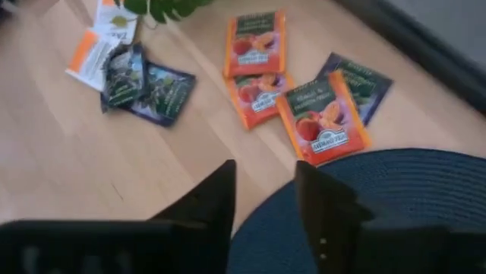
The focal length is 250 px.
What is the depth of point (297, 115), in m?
0.24
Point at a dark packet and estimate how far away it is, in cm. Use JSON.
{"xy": [125, 67], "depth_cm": 28.7}
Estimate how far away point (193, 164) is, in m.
0.25
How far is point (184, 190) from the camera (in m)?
0.25
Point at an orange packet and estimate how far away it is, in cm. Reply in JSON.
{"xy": [324, 128], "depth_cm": 22.9}
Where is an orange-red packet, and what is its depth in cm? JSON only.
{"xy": [255, 88], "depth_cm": 25.5}
